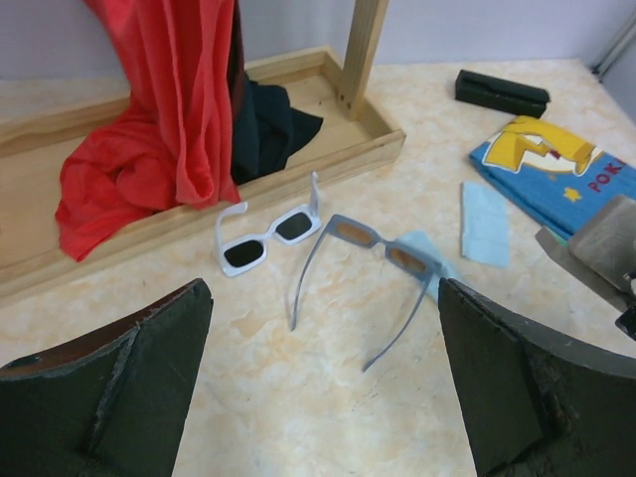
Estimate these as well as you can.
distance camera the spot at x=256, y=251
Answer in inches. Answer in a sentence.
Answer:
The distance between the lens and the spot at x=256, y=251 is 19.5 inches.
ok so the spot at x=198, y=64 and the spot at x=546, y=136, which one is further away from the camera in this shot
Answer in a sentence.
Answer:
When the spot at x=198, y=64 and the spot at x=546, y=136 are compared by camera distance, the farther is the spot at x=546, y=136.
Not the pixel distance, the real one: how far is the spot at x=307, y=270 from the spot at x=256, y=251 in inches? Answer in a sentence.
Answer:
The spot at x=307, y=270 and the spot at x=256, y=251 are 2.7 inches apart.
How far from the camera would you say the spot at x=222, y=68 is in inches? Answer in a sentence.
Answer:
In camera coordinates, the spot at x=222, y=68 has a depth of 11.0 inches.
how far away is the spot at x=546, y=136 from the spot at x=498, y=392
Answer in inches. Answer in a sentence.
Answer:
A straight line from the spot at x=498, y=392 to the spot at x=546, y=136 would be 26.9 inches long.
